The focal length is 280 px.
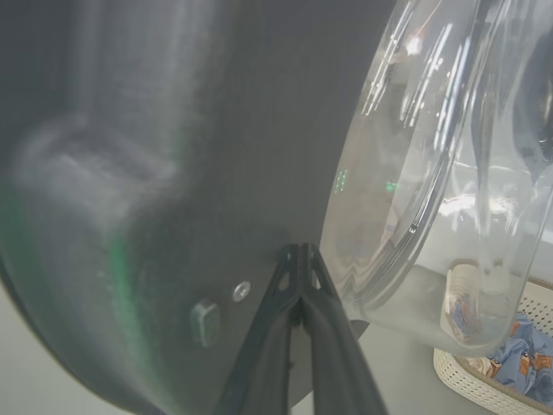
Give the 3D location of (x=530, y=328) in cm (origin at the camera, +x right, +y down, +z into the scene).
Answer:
(46.4, 22.4, 47.1)

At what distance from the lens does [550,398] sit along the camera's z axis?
38.6 cm

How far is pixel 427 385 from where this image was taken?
0.486 metres

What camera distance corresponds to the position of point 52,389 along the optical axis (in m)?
0.512

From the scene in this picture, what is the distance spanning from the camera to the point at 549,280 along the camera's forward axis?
0.463 m

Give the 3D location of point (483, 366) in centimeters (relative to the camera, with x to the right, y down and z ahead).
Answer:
(33.7, 26.3, 43.2)

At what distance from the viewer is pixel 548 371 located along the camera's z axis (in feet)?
1.324

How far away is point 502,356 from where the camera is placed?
0.439 metres

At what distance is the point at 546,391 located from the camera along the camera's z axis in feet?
1.292

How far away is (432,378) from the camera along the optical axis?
49.1cm

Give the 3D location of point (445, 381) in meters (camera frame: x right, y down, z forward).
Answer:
(0.289, 0.301, 0.463)

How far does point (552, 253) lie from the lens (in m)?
0.428
